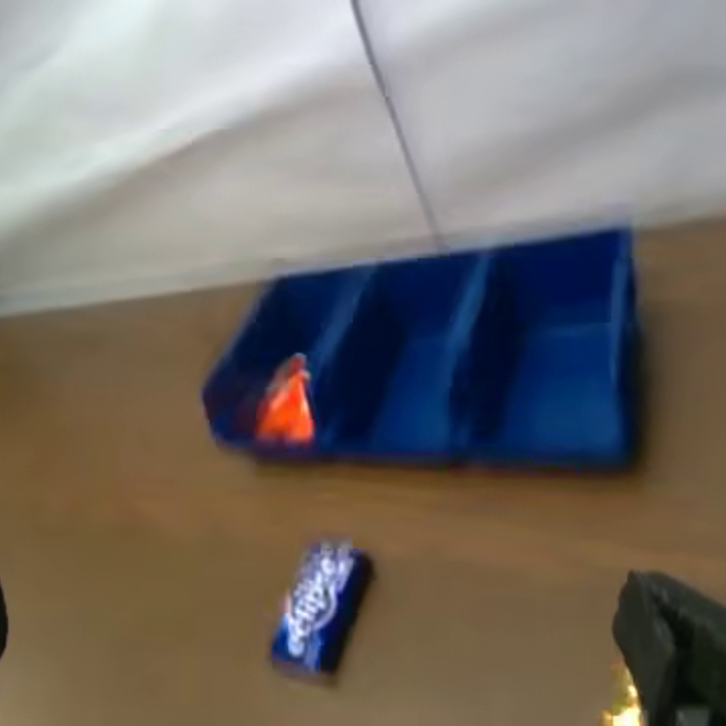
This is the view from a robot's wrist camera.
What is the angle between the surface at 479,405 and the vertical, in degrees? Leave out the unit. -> 4
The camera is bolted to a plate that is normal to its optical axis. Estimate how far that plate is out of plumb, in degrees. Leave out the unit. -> 36
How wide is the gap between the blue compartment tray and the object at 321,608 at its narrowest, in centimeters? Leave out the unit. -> 6
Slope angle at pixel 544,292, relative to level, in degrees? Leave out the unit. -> 89
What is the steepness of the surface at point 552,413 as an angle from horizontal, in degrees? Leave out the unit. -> 2
